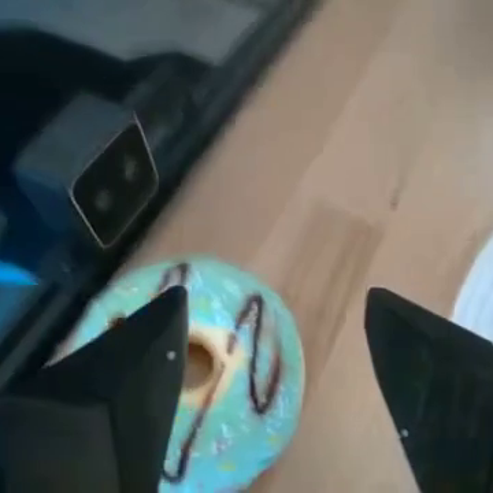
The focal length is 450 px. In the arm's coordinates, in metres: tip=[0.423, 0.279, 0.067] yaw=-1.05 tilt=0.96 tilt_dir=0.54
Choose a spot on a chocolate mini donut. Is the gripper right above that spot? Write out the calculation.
Chocolate mini donut: at (240, 404)
Going straight down, the gripper lands at: (270, 374)
Offset right in the picture ≈ -0.009 m
Offset up in the picture ≈ -0.010 m
Picture right, in the arm's axes = (cos(yaw), sin(yaw)) = (cos(-1.05), sin(-1.05)) = (0.498, -0.867)
Picture up, in the arm's axes = (-sin(yaw), cos(yaw)) = (0.867, 0.498)
Move = offset right × picture right + offset up × picture up = -0.009 × (0.498, -0.867) + (-0.010) × (0.867, 0.498) = (-0.013, 0.003) m
Goal = tip + move = (0.423, 0.279) + (-0.013, 0.003) = (0.410, 0.282) m
Length of the move = √((-0.013)² + 0.003²) = 0.013 m
Lined up (within 0.02 m)? 0.013 < 0.02, so yes
